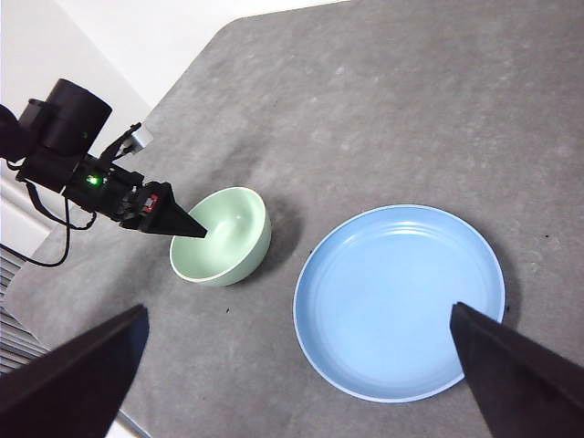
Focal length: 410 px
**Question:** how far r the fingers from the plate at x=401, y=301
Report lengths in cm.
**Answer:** 30.0

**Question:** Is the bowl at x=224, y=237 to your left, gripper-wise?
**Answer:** yes

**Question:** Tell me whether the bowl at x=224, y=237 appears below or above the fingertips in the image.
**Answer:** above

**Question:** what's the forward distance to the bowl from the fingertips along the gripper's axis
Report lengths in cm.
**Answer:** 39.6

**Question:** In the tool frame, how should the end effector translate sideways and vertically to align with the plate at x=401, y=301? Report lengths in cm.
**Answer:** right by 10.0; down by 15.0

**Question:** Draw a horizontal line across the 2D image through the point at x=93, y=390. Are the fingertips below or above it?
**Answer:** above

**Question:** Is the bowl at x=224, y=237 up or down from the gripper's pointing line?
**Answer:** down

